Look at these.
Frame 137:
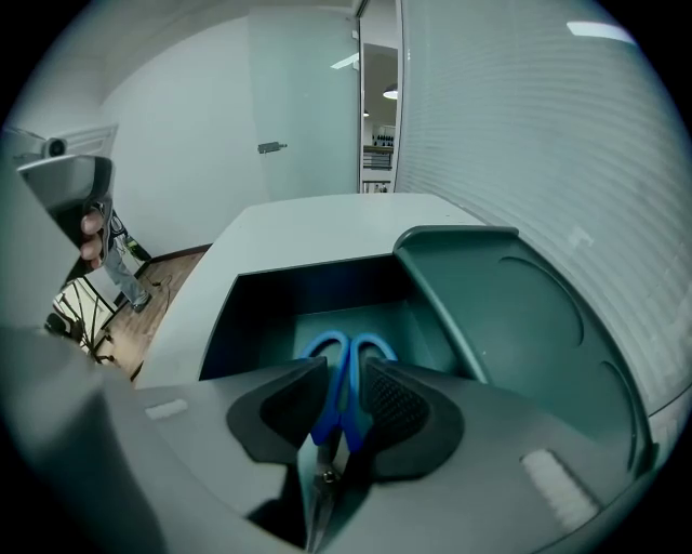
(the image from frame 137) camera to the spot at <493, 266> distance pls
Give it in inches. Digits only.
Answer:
4.1
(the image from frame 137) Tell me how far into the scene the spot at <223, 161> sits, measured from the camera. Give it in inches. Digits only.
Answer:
45.6
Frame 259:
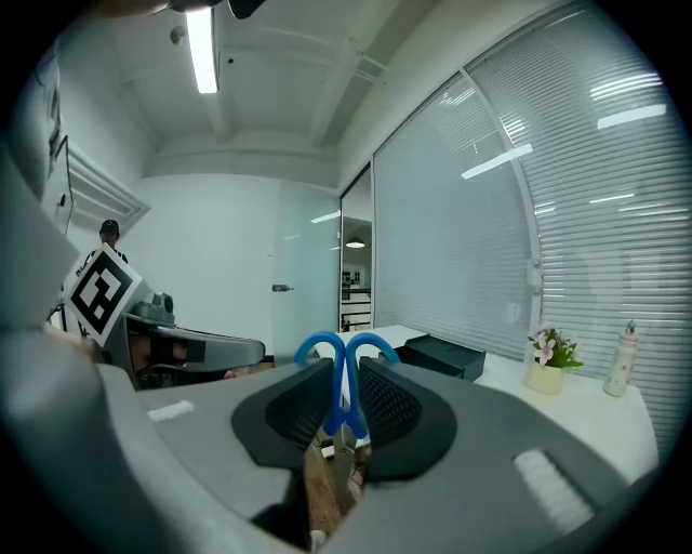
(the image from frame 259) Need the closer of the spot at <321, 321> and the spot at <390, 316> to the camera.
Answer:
spot at <390, 316>
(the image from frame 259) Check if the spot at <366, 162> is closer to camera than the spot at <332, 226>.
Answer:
yes
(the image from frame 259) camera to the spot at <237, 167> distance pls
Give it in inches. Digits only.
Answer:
75.3
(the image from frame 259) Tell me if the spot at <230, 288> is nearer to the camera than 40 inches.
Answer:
no
